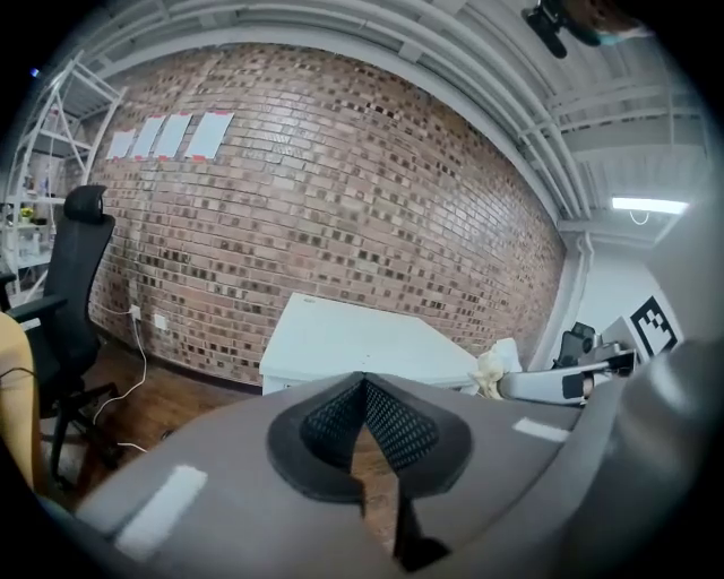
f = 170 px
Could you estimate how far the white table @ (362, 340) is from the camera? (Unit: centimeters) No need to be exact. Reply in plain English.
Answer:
The white table @ (362, 340) has a depth from the camera of 55 centimeters.
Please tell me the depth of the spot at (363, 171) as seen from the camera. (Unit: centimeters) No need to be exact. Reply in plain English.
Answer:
Measured from the camera, the spot at (363, 171) is 82 centimeters away.
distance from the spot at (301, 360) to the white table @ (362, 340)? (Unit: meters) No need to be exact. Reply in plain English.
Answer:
The actual distance between the spot at (301, 360) and the white table @ (362, 340) is close to 0.24 meters.
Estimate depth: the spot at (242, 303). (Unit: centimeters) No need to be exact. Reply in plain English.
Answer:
From the viewpoint of this photo, the spot at (242, 303) is 80 centimeters away.
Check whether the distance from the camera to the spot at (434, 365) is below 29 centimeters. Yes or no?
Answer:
no
